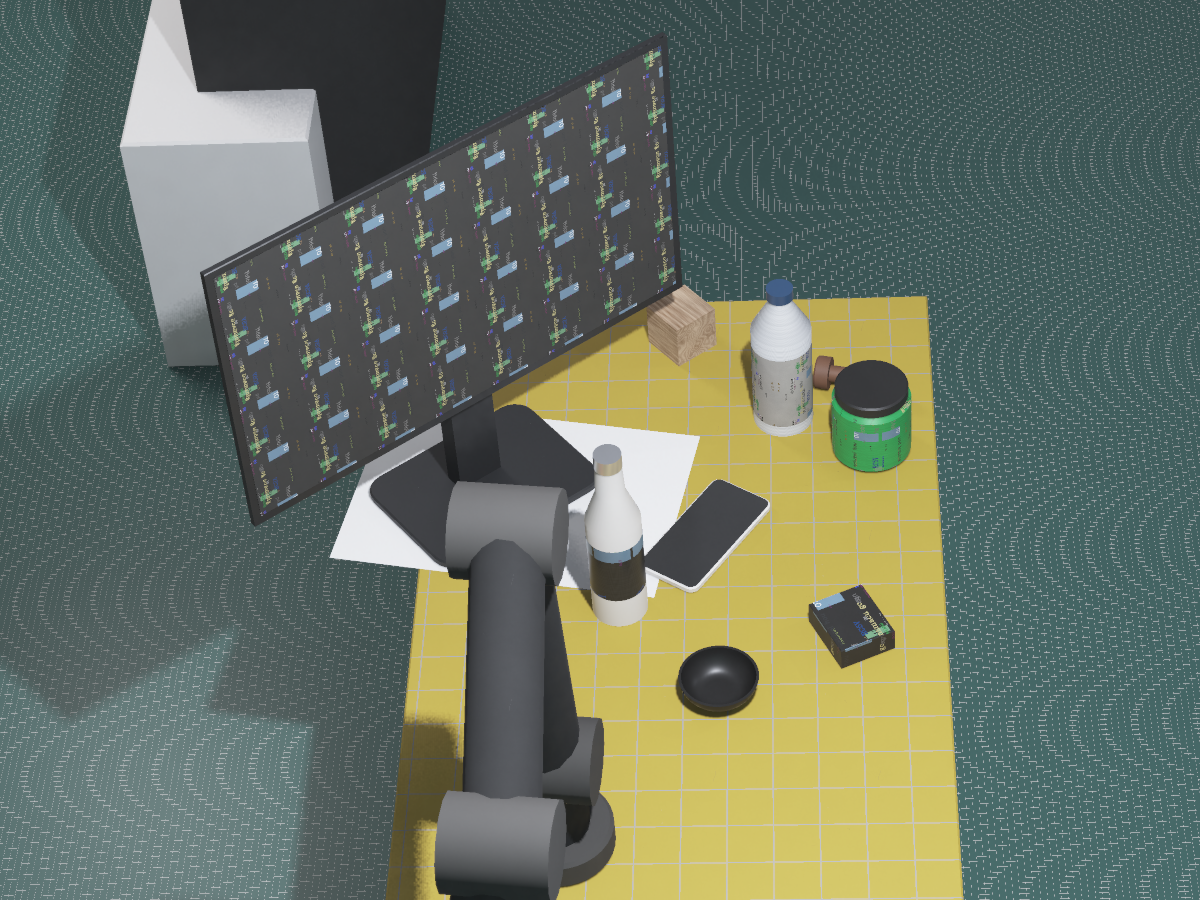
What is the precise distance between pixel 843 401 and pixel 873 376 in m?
0.05

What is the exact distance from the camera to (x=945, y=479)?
4406 mm

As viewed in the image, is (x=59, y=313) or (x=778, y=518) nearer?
(x=778, y=518)

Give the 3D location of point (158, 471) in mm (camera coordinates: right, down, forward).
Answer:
(-632, 31, 4518)

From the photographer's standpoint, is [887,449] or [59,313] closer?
[887,449]

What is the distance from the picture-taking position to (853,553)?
3436mm

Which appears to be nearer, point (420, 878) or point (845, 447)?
point (420, 878)

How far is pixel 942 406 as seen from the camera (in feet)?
14.80

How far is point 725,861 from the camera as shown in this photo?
315.0 centimetres

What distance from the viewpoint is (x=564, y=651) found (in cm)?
293.0

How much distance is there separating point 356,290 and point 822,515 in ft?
1.98

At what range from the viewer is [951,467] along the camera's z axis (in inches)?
174.10

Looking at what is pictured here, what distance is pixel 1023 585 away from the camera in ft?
13.96

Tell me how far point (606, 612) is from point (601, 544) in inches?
4.19

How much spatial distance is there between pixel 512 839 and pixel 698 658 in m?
0.77

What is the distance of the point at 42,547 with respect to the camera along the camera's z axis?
442.5 cm

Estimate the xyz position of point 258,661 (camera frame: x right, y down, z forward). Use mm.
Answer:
(-459, 285, 4247)

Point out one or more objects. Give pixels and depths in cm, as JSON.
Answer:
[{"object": "box", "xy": [851, 626], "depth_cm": 332.3}, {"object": "bottle", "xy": [614, 544], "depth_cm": 329.2}]
